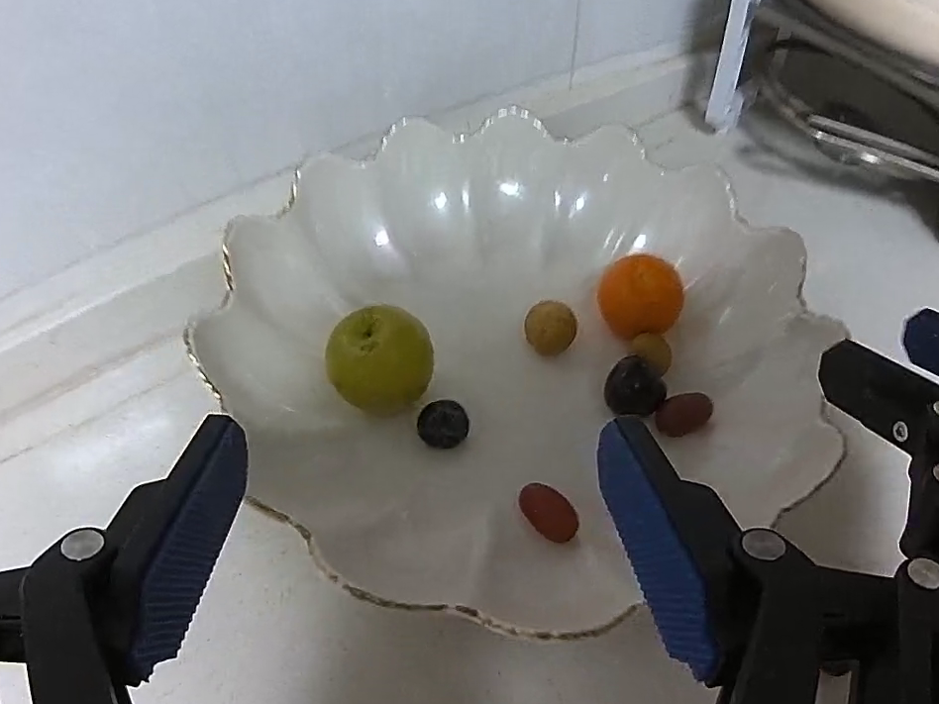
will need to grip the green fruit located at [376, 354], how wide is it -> Around 47 mm
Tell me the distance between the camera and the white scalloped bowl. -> Around 349 mm
